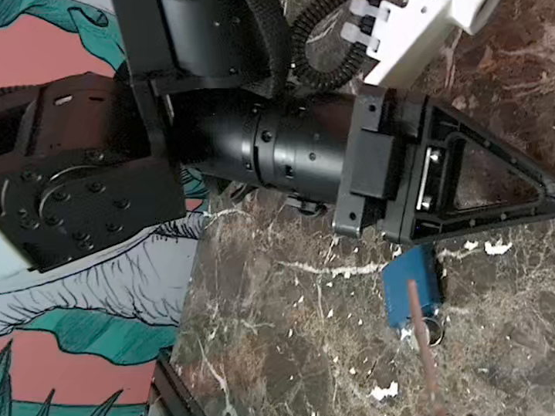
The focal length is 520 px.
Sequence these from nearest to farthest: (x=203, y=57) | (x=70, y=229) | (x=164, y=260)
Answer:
1. (x=203, y=57)
2. (x=70, y=229)
3. (x=164, y=260)

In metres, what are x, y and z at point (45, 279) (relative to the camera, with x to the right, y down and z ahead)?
(-0.272, 0.078, 0.800)

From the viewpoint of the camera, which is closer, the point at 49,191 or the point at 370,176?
the point at 370,176

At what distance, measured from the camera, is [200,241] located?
793 millimetres

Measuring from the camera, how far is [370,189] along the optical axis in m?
0.226

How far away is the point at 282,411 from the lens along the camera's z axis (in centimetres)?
49.7

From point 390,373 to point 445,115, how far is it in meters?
0.199

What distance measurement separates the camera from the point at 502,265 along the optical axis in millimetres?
283

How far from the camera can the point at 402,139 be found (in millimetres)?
231

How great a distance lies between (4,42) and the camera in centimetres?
74.0

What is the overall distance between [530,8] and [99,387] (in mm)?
751

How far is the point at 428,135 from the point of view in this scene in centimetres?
23.6

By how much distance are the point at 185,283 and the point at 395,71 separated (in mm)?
664

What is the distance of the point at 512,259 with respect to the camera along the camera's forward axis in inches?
10.88

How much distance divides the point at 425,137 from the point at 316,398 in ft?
0.911

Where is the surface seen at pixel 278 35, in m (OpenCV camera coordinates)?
(0.002, -0.078, 0.256)

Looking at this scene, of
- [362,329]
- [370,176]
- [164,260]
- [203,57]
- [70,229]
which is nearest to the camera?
[370,176]

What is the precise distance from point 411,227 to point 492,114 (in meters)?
0.115

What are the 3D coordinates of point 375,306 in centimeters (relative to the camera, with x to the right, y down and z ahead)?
(7.5, 6.9, 39.2)

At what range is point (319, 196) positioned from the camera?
271 millimetres

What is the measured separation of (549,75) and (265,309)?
1.236 ft
